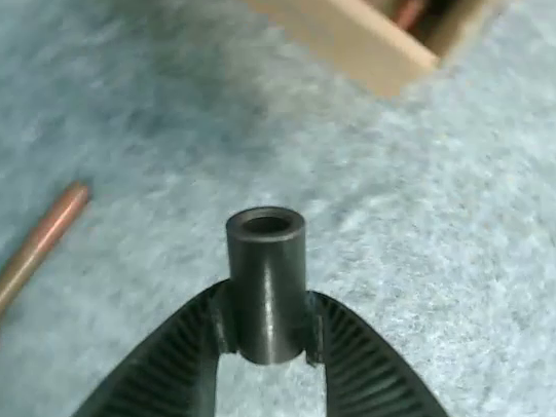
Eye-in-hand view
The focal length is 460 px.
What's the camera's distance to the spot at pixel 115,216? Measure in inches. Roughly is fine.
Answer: Roughly 7 in.
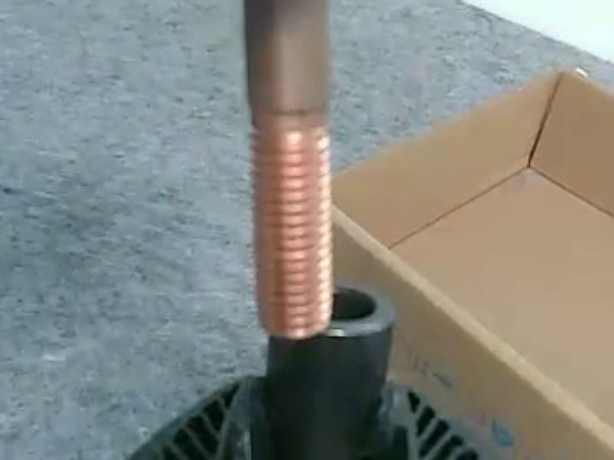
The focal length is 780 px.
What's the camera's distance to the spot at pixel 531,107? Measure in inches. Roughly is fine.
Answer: Roughly 13 in.
